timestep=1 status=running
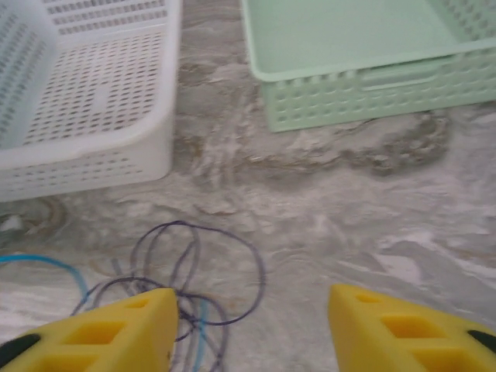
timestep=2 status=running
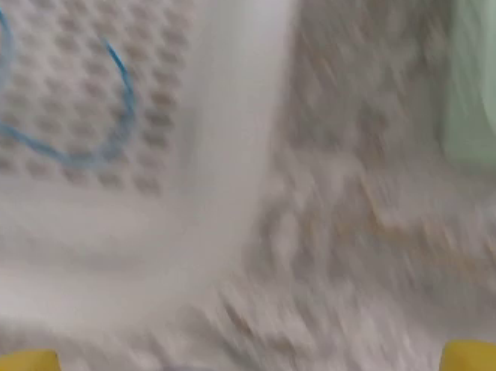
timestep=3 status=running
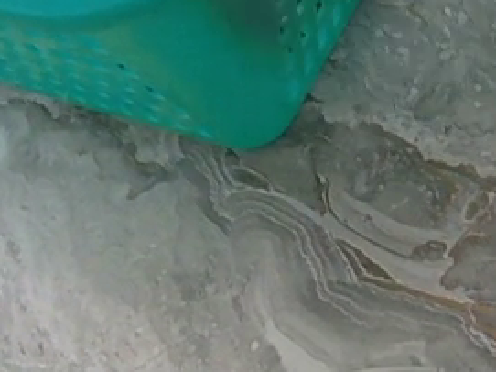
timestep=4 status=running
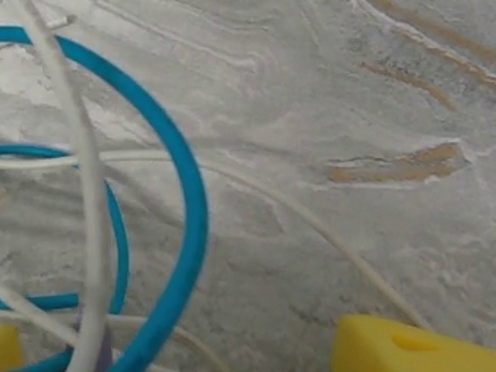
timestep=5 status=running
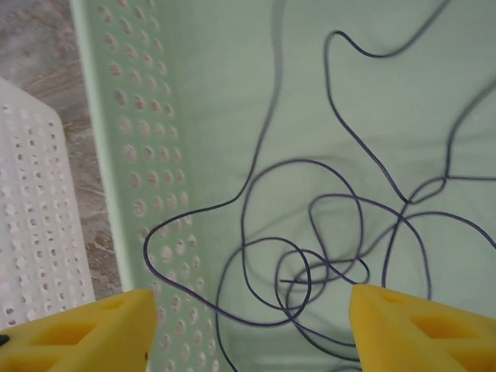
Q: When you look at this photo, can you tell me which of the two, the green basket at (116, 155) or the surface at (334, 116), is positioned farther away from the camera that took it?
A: the surface at (334, 116)
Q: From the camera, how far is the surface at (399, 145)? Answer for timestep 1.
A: roughly 29.3 cm
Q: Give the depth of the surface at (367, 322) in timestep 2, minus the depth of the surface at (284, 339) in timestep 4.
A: 13.6 cm
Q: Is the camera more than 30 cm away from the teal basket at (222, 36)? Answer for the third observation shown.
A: no
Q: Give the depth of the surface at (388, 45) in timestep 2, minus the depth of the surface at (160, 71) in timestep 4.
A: 14.3 cm
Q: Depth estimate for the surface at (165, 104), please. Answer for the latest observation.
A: roughly 19.7 cm
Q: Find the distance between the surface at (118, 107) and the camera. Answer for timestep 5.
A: roughly 15.7 cm
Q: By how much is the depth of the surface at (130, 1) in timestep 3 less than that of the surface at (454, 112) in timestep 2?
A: 9.2 cm
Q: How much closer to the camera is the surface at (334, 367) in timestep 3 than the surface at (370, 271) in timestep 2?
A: 4.9 cm
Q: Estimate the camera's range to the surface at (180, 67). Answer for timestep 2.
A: roughly 25.2 cm
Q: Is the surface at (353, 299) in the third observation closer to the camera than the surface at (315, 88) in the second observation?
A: yes
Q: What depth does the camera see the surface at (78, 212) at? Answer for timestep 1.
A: roughly 29.8 cm
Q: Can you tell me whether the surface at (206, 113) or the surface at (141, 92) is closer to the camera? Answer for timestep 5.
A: the surface at (141, 92)
